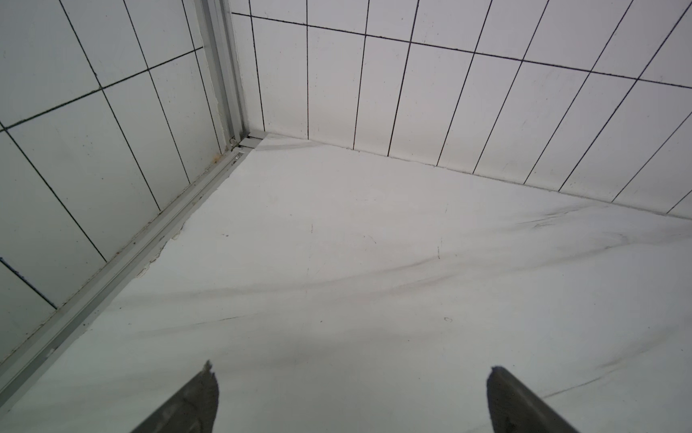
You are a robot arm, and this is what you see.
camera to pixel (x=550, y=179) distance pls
0.486 m
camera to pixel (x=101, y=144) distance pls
0.297 m
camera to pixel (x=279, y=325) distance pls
0.244 m
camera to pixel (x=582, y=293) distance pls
0.311 m
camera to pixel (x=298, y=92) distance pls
0.483 m
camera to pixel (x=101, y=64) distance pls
0.286 m
